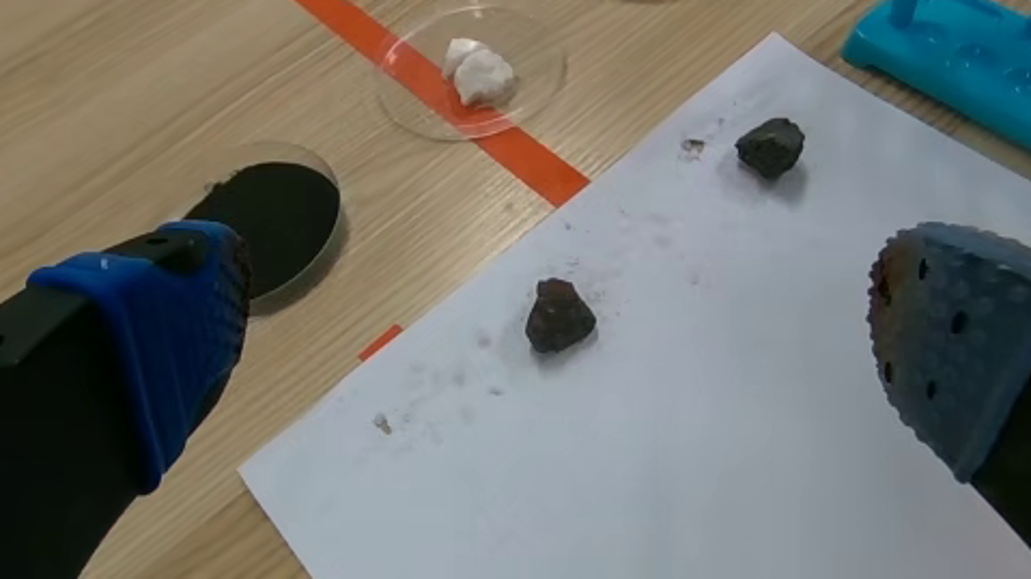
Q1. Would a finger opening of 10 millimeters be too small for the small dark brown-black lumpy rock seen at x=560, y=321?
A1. yes

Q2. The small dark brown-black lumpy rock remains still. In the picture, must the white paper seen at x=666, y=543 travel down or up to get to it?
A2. up

